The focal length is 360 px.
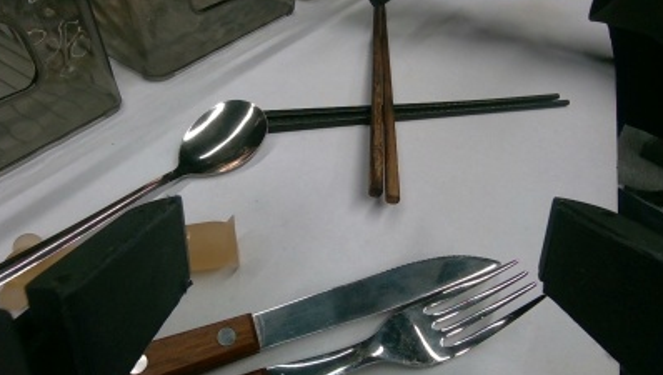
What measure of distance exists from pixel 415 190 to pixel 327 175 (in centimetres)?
4.7

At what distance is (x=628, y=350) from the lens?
65 mm

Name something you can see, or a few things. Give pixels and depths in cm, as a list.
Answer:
- black chopsticks (412,112): 23.0 cm
- steel spoon (222,135): 18.0 cm
- wood-handled knife (370,295): 14.1 cm
- fork (445,319): 14.0 cm

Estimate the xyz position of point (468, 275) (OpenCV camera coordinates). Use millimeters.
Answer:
(58, 37, 152)

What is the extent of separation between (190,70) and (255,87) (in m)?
0.043

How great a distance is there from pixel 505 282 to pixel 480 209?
0.137 feet

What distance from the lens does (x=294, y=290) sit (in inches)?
5.63

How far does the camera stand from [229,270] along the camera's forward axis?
14.4 cm

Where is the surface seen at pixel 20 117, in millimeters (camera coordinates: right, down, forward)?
(-134, -30, 154)

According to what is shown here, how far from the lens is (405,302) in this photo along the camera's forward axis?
5.53 inches

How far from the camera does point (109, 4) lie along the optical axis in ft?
0.623

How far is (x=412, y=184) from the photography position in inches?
7.56

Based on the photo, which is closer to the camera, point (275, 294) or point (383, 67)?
point (275, 294)

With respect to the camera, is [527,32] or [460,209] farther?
[527,32]

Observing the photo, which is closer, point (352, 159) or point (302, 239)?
point (302, 239)

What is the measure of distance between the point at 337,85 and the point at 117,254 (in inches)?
7.94

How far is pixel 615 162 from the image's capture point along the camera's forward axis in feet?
0.756

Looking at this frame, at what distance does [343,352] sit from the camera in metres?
0.126
